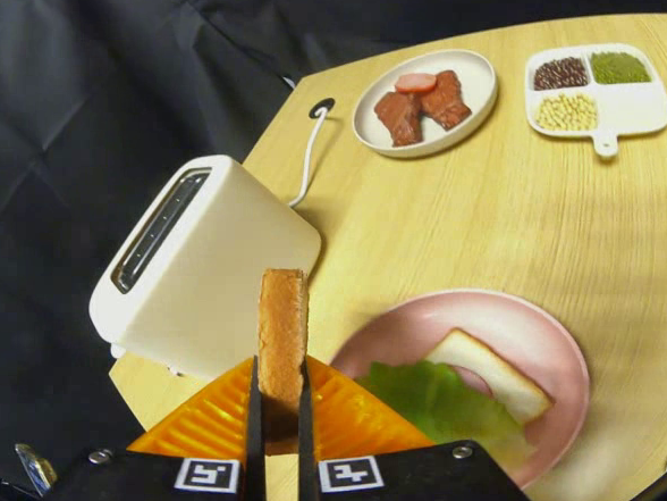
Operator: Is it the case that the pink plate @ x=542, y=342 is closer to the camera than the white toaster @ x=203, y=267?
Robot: Yep
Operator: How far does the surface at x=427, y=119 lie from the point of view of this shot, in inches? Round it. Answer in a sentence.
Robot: The distance from the camera to the surface at x=427, y=119 is 17 inches.
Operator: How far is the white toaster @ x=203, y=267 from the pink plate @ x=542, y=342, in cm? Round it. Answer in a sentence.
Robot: A straight line from the white toaster @ x=203, y=267 to the pink plate @ x=542, y=342 would be 26 centimetres long.
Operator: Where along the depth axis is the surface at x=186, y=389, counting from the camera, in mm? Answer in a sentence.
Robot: The camera is separated from the surface at x=186, y=389 by 394 millimetres.
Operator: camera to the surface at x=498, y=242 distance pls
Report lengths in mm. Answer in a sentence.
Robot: The distance from the camera to the surface at x=498, y=242 is 295 millimetres.
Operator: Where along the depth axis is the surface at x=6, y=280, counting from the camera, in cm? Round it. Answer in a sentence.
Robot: The distance between the lens and the surface at x=6, y=280 is 62 centimetres.
